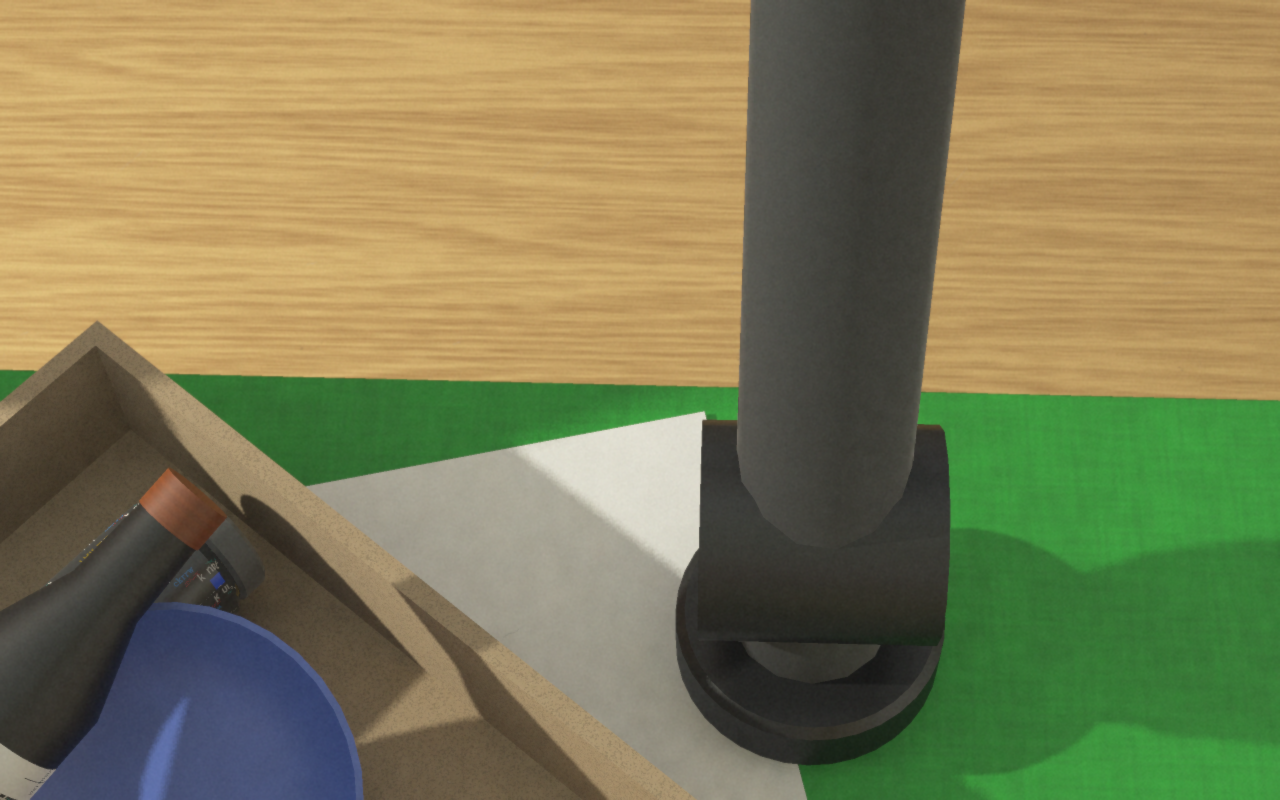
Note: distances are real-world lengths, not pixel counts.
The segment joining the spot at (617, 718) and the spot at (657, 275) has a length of 91.1 centimetres.
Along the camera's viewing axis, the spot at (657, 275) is 182.7 centimetres out.
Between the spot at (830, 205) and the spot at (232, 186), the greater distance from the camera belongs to the spot at (232, 186).
